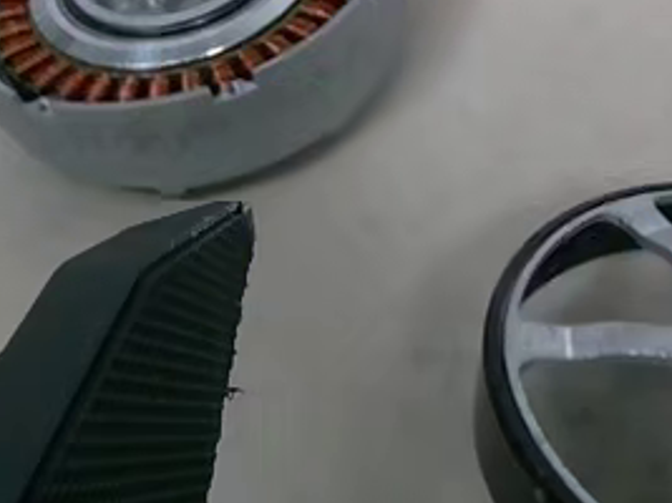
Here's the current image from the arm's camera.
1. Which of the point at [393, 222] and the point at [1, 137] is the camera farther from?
point at [1, 137]
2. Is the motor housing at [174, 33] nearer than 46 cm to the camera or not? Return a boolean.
True
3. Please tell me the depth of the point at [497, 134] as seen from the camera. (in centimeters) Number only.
19.5
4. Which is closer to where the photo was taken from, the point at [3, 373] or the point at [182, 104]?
point at [3, 373]
